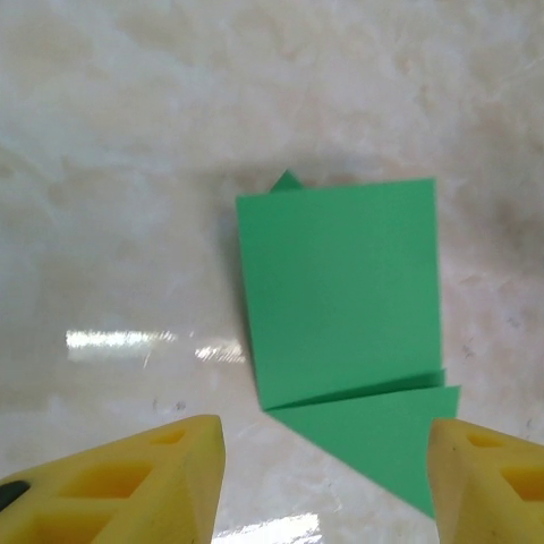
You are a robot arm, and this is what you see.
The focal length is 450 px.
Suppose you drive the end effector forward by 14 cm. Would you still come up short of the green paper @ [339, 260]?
no

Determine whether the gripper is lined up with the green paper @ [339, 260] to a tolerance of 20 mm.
yes

